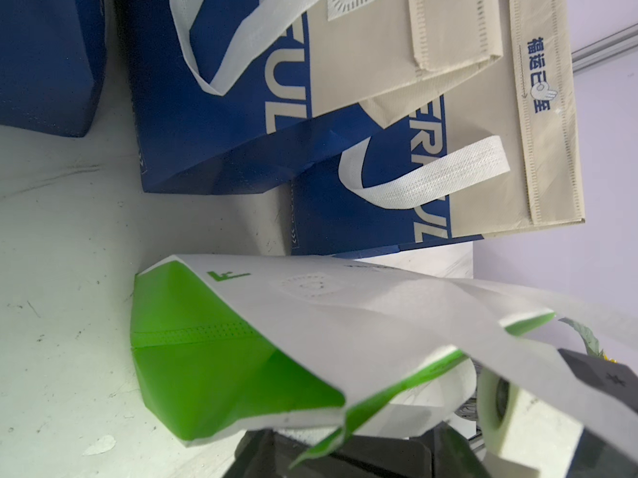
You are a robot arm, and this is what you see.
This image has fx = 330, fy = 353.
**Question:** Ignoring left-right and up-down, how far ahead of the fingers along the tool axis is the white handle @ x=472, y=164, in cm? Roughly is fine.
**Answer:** 17 centimetres

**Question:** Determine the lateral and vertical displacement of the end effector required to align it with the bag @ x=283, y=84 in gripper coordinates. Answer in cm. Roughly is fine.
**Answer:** left 4 centimetres / up 9 centimetres

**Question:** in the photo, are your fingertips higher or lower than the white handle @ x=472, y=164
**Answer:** lower

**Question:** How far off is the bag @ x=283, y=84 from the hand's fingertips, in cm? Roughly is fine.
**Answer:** 16 centimetres

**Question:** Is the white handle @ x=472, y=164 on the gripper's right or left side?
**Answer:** right

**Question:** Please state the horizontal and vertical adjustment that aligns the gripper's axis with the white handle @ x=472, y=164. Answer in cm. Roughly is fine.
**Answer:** right 8 centimetres / up 4 centimetres

